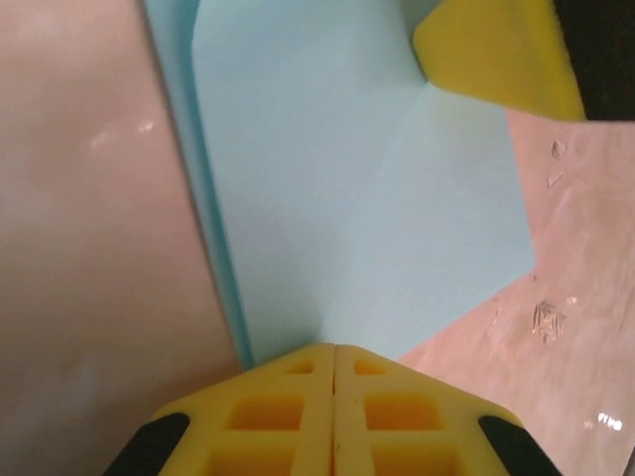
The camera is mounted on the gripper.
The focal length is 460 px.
**Question:** If the end effector travels 5 cm straight along where it's pointed, does it stop short of the sheet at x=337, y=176?
a. Yes
b. No
**Answer:** b.

**Question:** In the tool frame, what's the up/down move from the current aim to the sheet?
a. down 3 cm
b. up 3 cm
**Answer:** b.

